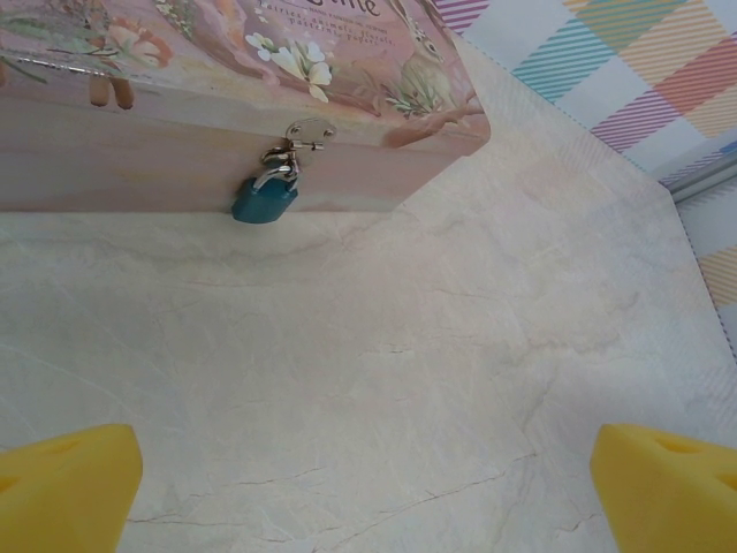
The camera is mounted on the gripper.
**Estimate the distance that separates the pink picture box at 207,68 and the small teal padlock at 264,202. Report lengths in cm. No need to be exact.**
roughly 7 centimetres

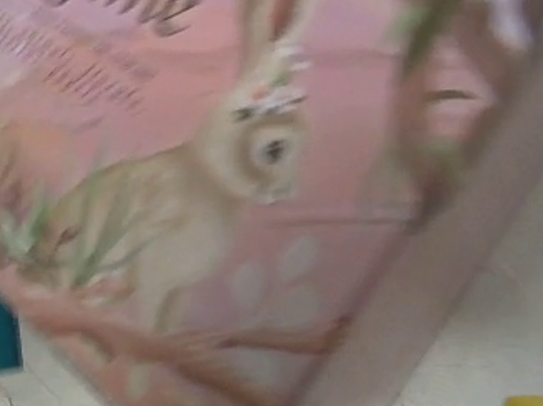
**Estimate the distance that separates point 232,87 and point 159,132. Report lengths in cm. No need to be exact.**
roughly 2 centimetres

